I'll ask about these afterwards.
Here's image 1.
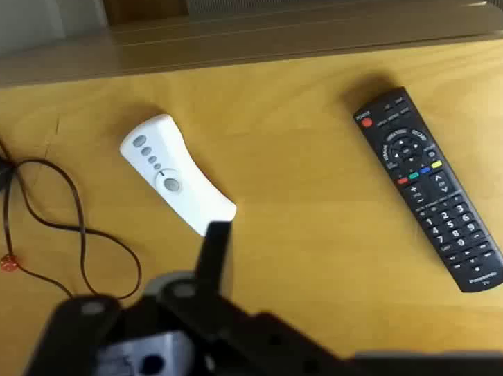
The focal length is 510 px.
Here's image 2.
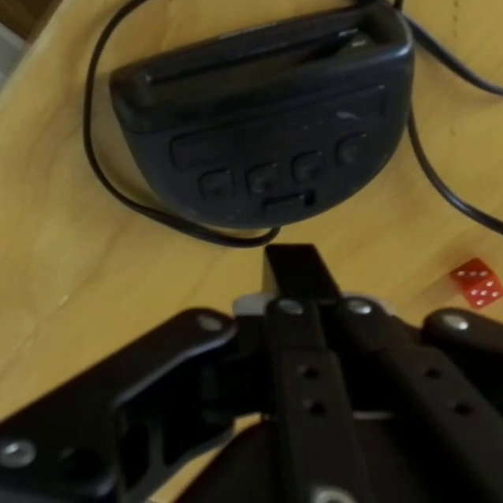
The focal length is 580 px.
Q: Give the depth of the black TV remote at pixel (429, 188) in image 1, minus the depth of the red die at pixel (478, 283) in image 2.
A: 19.7 cm
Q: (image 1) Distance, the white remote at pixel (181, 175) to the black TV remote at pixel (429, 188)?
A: 23.3 cm
